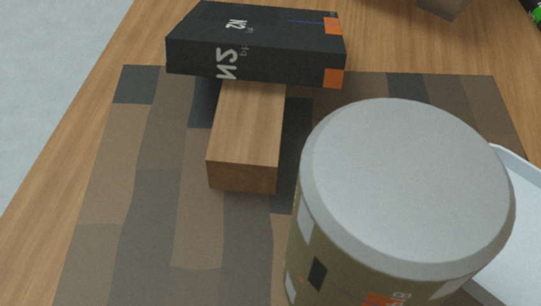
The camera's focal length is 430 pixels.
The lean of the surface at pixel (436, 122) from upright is 90 deg.
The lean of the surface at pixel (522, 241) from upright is 90 deg.
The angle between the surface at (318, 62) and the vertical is 23 deg.
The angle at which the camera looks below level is 54 deg.
